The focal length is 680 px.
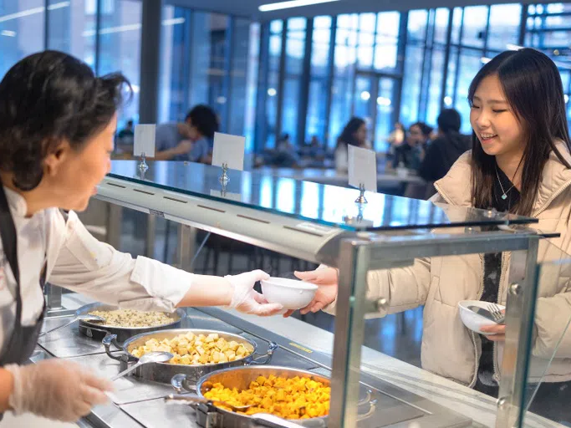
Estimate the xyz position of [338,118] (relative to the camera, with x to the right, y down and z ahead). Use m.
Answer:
(1.03, -1.88, 13.44)

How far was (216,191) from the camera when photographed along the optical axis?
142 centimetres

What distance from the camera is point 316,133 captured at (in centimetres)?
1359

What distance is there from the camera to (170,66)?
38.0ft

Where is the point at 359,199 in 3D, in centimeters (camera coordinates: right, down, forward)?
(15, -3, 137)

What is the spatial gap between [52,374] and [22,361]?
0.67ft

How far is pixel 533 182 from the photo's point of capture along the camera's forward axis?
61.9 inches

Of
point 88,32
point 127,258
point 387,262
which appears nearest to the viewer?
point 387,262

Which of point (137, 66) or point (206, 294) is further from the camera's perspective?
point (137, 66)

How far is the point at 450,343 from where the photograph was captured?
1439 millimetres

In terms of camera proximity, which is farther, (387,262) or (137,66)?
(137,66)

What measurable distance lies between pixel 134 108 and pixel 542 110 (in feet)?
29.7

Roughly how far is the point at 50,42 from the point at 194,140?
5668mm

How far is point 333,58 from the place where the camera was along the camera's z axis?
13.1m

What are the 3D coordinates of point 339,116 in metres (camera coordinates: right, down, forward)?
(1.05, -1.91, 13.42)

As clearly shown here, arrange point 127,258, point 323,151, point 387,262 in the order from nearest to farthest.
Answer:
1. point 387,262
2. point 127,258
3. point 323,151

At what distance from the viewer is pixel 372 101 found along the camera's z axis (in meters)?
12.9

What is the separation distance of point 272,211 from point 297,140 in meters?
12.4

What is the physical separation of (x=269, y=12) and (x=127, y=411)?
10993 mm

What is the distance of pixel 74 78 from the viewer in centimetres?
101

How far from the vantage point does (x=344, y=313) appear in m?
1.02

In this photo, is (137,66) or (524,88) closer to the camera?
(524,88)

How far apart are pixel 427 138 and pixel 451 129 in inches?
136
